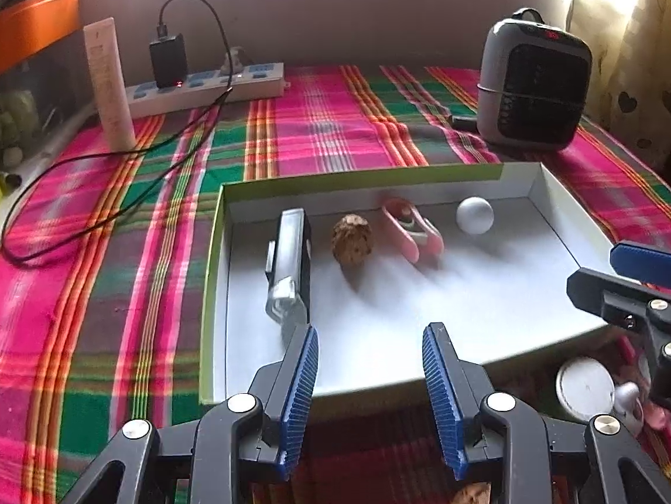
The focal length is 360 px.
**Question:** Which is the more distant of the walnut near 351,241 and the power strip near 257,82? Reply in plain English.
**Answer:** When the walnut near 351,241 and the power strip near 257,82 are compared by camera distance, the farther is the power strip.

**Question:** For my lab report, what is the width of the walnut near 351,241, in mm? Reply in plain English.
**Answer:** A gripper closing on the walnut near 351,241 needs an opening of about 24 millimeters.

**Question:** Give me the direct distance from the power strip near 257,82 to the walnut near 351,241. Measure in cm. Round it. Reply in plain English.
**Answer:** The actual distance between the power strip near 257,82 and the walnut near 351,241 is close to 30 centimeters.

